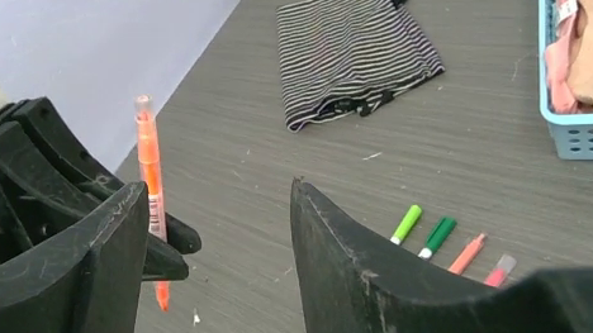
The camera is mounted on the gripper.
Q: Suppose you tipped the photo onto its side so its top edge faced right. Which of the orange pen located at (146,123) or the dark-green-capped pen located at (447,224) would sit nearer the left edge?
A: the dark-green-capped pen
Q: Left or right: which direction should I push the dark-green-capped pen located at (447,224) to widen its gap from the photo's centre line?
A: right
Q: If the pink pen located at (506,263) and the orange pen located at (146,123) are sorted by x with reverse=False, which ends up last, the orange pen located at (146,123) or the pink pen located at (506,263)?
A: the pink pen
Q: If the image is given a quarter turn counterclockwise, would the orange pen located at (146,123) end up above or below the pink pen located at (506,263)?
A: below
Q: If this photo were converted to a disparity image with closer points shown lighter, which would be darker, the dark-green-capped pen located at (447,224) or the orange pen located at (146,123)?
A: the dark-green-capped pen
